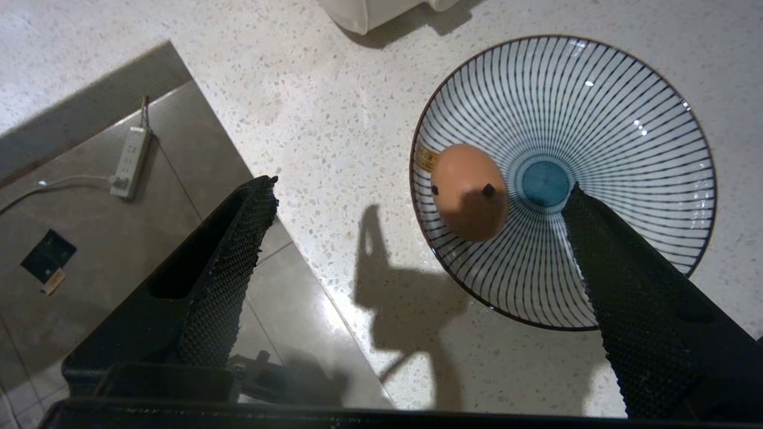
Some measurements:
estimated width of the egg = 39 millimeters
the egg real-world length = 56 millimeters
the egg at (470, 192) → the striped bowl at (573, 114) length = 101 millimeters
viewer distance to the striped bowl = 246 millimeters
